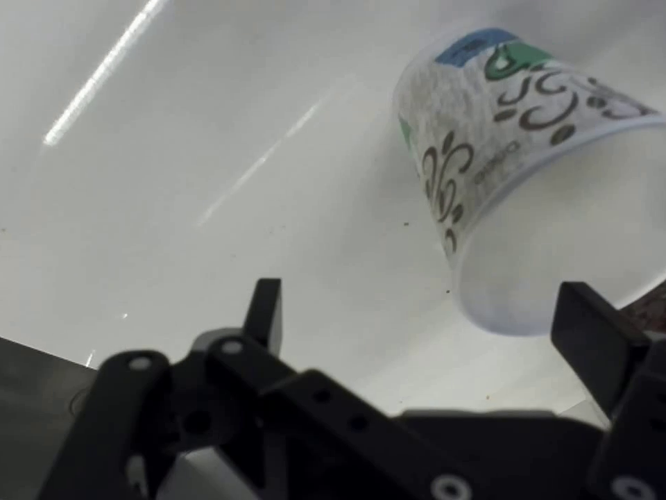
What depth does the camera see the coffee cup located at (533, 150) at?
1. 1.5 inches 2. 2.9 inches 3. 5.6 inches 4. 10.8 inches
3.
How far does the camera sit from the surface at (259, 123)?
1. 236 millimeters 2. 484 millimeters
1.
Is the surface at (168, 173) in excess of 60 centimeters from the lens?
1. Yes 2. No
2.
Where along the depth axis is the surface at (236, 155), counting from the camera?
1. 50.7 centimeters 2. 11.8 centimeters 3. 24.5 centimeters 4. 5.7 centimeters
3.
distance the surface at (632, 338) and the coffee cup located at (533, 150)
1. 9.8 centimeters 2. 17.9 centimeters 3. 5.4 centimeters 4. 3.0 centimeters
3.
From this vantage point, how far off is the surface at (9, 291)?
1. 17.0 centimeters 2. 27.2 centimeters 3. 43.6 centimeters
2.
